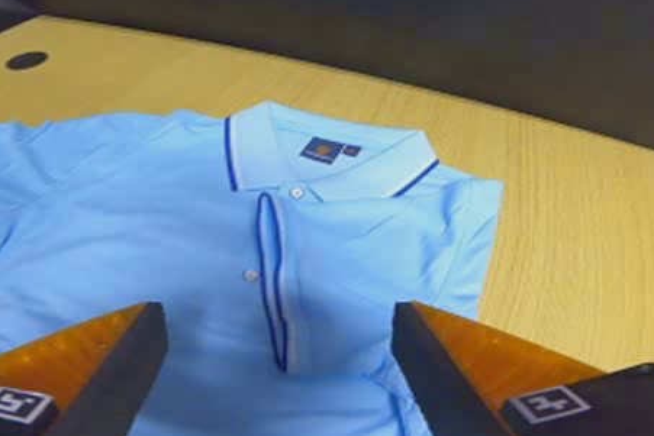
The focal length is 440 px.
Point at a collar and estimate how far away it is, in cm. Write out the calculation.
Pixel: (396, 161)
Edges: (224, 142), (433, 168)
Span in the image = √((433 − 224)² + (168 − 142)²) = 211 px
Actual span ≈ 17.6 cm
Depth = focal length × actual span / span in the image = 440 × 17.6 / 211 = 36.7 cm
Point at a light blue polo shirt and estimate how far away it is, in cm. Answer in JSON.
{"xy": [280, 219], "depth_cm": 29.7}
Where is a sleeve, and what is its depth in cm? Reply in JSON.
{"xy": [22, 161], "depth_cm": 33.6}
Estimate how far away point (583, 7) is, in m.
0.291
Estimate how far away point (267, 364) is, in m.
0.218
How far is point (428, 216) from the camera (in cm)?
31.6
